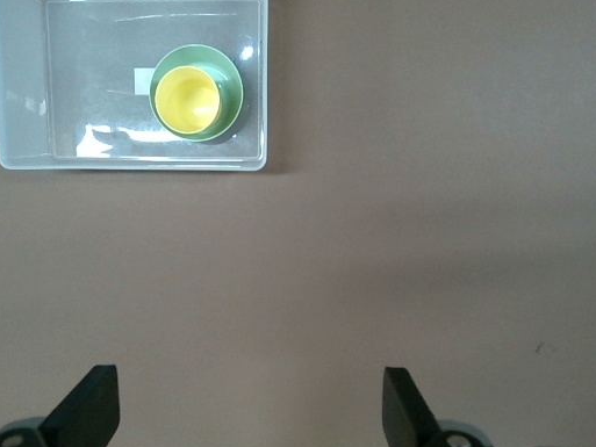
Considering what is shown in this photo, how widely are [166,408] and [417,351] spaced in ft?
1.25

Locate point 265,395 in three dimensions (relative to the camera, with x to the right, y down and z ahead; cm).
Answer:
(-4.9, 25.4, 66.2)

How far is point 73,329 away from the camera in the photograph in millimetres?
646

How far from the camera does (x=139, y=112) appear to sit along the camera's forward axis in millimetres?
607

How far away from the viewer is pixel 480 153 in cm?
61.9

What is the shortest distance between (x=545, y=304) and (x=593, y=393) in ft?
0.50

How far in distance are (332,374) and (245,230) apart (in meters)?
0.25

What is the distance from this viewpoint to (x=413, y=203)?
627 millimetres

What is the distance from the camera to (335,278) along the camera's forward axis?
0.64 meters

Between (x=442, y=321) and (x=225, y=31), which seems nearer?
(x=225, y=31)

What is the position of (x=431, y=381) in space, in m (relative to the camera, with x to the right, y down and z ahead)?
(0.194, 0.230, 0.661)

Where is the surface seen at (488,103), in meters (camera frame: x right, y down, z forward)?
(0.254, -0.160, 0.610)

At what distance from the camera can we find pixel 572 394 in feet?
2.19

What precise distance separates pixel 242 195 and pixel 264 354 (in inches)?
9.19

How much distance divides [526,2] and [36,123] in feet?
2.18

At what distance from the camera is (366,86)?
0.60 m

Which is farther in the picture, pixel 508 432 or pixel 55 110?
pixel 508 432

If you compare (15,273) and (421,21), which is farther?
(15,273)

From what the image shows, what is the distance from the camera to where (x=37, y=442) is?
102 mm

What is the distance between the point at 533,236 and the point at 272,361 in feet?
1.34

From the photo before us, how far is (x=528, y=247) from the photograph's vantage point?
0.64m
